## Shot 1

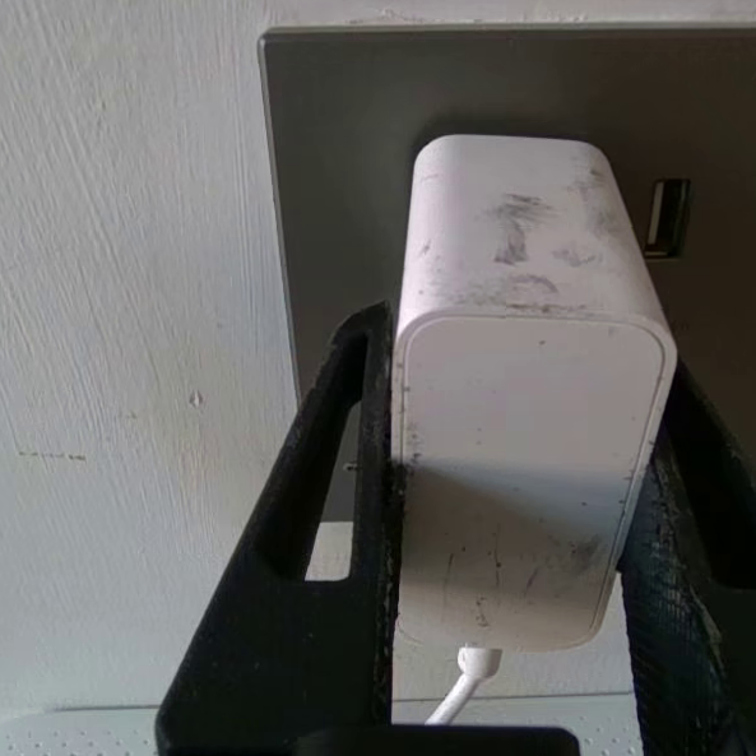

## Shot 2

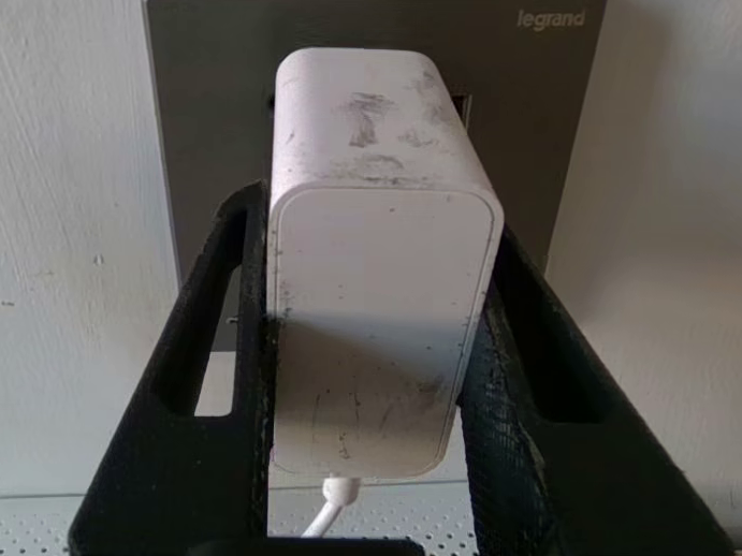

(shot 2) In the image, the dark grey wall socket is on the right.
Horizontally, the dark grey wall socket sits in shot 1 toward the right.
